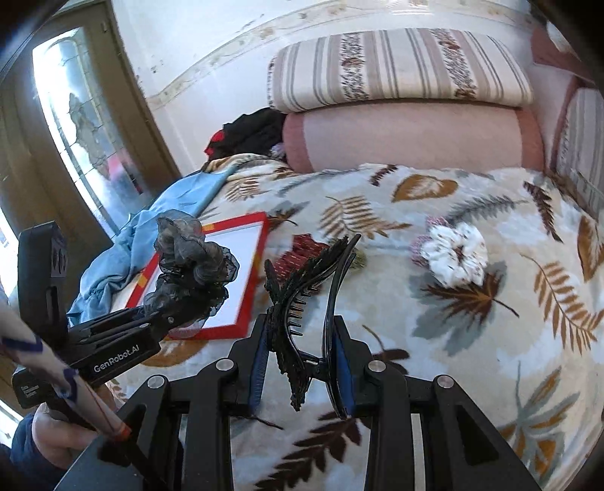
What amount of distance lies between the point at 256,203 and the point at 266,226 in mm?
137

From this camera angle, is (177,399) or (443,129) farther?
(443,129)

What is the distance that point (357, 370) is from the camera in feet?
0.255

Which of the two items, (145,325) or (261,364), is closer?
(261,364)

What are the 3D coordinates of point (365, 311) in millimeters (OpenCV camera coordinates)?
(79, 60, 261)

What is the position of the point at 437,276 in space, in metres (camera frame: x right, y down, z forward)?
(0.160, 0.018, 0.233)

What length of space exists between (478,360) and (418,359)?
0.068m

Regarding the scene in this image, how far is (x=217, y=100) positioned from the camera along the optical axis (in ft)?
2.904

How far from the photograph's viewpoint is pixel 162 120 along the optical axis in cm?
102.3

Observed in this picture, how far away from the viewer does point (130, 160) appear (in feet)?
3.063

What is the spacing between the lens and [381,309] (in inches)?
10.05

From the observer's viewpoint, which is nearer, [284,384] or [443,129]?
[284,384]

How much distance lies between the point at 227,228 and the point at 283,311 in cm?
39.6

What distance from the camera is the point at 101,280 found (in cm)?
41.6

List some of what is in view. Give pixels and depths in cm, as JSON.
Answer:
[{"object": "leaf-patterned blanket", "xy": [415, 340], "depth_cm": 21.1}, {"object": "white patterned scrunchie", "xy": [455, 257], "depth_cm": 22.3}]

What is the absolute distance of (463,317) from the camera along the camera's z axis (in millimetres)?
208

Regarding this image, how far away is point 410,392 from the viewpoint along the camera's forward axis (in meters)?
0.065

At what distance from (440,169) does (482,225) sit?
25.8cm
